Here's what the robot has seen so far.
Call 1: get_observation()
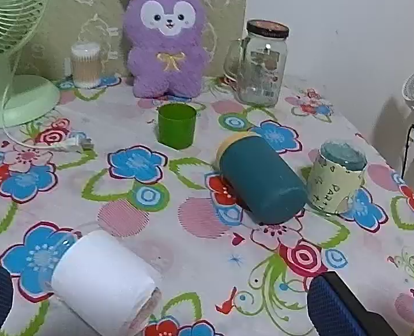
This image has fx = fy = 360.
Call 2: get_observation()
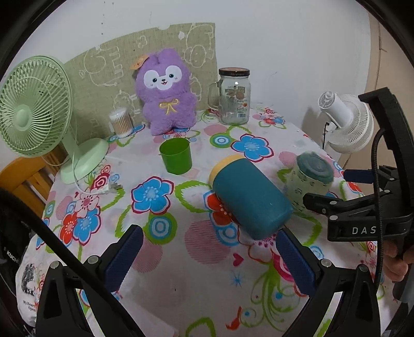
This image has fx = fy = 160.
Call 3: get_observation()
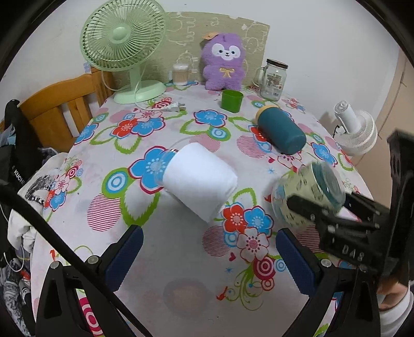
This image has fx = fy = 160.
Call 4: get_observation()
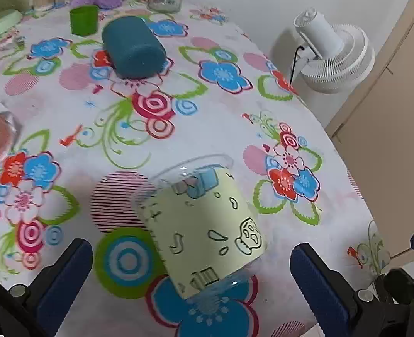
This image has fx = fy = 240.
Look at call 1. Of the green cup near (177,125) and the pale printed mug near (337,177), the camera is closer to the pale printed mug.
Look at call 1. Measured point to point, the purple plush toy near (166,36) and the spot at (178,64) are 0.051 meters apart.
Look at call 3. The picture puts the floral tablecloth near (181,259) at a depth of 0.157 meters.
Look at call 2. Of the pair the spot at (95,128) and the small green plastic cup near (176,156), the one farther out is the spot at (95,128).
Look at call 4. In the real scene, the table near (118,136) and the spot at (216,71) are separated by 0.185 meters, point to point.
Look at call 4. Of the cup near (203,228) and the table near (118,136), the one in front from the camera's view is the cup.
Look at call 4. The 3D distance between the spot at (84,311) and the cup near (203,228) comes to 0.106 meters.
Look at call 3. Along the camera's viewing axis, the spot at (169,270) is 0.147 meters out.
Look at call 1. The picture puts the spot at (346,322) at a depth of 0.087 meters.
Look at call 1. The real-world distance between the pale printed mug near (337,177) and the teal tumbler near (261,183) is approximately 0.087 meters.
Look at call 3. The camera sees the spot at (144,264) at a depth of 0.148 meters.
